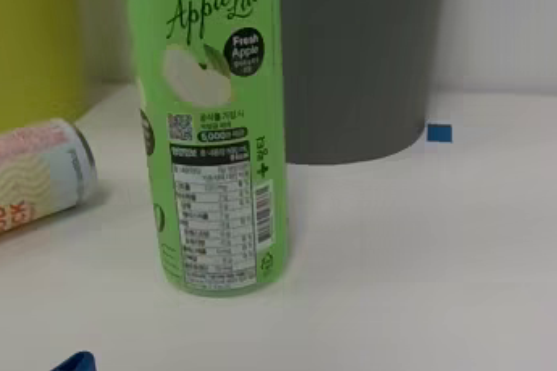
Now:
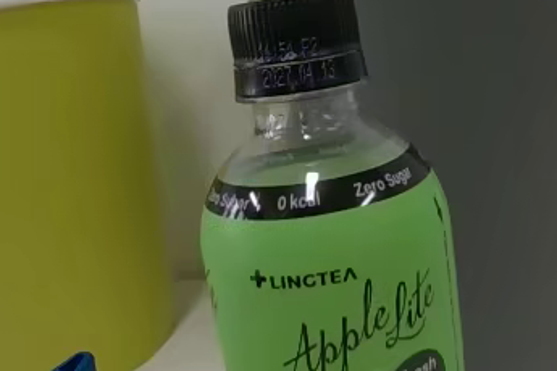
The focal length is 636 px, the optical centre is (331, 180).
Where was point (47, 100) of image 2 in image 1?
out of view
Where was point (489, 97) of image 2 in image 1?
out of view
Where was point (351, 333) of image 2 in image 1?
[207, 4]
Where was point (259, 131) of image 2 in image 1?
out of view
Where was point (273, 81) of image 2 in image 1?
out of view
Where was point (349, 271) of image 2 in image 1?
out of view
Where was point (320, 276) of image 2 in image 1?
out of view
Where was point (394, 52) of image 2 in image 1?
out of view
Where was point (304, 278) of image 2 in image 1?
out of view
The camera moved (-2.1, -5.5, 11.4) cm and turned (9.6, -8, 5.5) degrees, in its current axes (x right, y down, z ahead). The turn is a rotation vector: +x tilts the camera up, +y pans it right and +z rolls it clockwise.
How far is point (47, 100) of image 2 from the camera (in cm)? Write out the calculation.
Same point in image 1: out of view, so can't triangulate
Depth by eye ~ 32.8 cm
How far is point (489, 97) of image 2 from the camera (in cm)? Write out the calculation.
Same point in image 1: out of view, so can't triangulate
Depth by eye ~ 25.8 cm
